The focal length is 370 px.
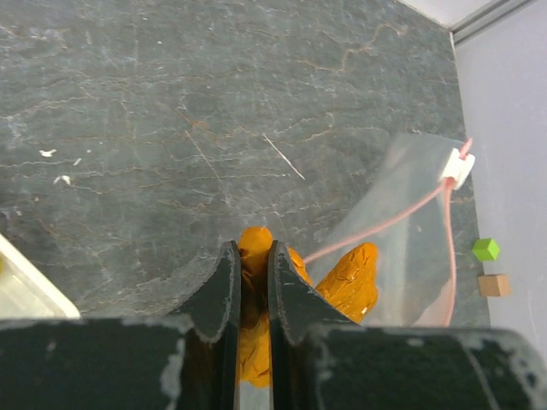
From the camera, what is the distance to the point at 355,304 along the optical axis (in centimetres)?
18.8

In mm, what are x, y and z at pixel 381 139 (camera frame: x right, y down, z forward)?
(148, -90, 512)

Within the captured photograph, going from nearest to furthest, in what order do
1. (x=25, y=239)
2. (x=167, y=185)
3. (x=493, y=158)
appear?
(x=25, y=239), (x=167, y=185), (x=493, y=158)

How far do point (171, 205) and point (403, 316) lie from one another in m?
0.326

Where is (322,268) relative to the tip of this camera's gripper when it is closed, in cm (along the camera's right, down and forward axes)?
(6.1, 5.2, 26.4)

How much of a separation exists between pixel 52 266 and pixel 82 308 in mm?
39

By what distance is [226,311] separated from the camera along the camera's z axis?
8.1 centimetres

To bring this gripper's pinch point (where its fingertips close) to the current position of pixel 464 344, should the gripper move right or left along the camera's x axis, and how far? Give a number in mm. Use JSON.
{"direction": "right", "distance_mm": 23}

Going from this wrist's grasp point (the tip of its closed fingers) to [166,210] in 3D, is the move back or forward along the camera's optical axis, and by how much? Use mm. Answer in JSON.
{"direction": "forward", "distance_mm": 182}

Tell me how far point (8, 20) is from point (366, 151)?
1.310 ft

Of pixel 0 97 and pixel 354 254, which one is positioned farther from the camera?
pixel 0 97

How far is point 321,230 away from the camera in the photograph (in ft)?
1.388

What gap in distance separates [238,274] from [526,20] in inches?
28.82

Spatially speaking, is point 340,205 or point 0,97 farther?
point 340,205

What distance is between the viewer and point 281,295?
0.298 ft

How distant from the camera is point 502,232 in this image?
23.60 inches

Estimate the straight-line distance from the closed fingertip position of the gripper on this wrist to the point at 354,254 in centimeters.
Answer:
6.9

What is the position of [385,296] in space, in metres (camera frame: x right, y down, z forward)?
(0.139, 0.114, 0.463)

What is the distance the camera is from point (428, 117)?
1.908 ft

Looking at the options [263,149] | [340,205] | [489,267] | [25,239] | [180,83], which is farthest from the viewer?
[489,267]

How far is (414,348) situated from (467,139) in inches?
27.20

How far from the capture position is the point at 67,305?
205mm

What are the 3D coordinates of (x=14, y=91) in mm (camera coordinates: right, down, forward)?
(-205, -90, 284)

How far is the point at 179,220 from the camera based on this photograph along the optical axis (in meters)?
0.336

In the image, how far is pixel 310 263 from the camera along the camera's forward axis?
40.6cm

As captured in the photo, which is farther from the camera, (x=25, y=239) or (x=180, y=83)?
(x=180, y=83)
